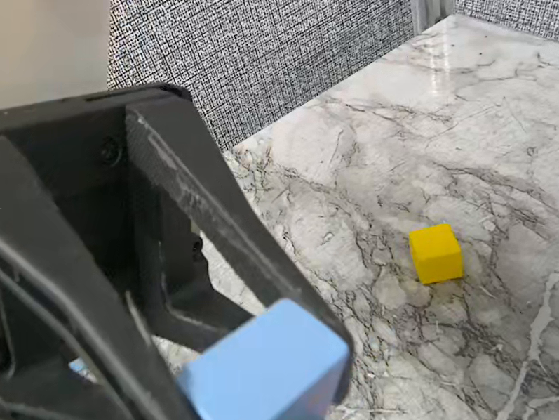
Q: Now find how far the light-blue oblong brick seen at (x=269, y=398) is from pixel (x=196, y=8). Use mm. A rough figure will do. Reply in plain English.
A: distance from pixel (x=196, y=8) to the light-blue oblong brick seen at (x=269, y=398) is roughly 588mm
Q: How far off is the light-blue oblong brick seen at (x=269, y=398) from whoever took this picture, in mm? A rough figure will do. Reply in plain English.
A: The light-blue oblong brick seen at (x=269, y=398) appears at a camera distance of 83mm.
Q: Please give distance of pixel (x=125, y=8) from pixel (x=118, y=385). Use mm. A rough figure will do. Reply in plain English.
A: Between pixel (x=125, y=8) and pixel (x=118, y=385), the distance is 559mm.
Q: How far from the camera would you say pixel (x=196, y=8) is, in mm? A rough figure will do. Reply in plain English.
A: The distance from the camera to pixel (x=196, y=8) is 592mm.
Q: Let me know how far beyond pixel (x=113, y=384) pixel (x=322, y=50) sits along the viewing direction. Use mm. A rough figure will do. Reply in plain English.
A: From the camera, pixel (x=322, y=50) is more distant than pixel (x=113, y=384) by 638mm.
Q: Which is nearer to the camera, would you say: pixel (x=400, y=116) or pixel (x=118, y=385)? Reply in plain English.
A: Between pixel (x=400, y=116) and pixel (x=118, y=385), the one closer to the camera is pixel (x=118, y=385).
Q: Would pixel (x=43, y=217) be more than 45mm from the camera in this shot? Yes or no?
A: yes
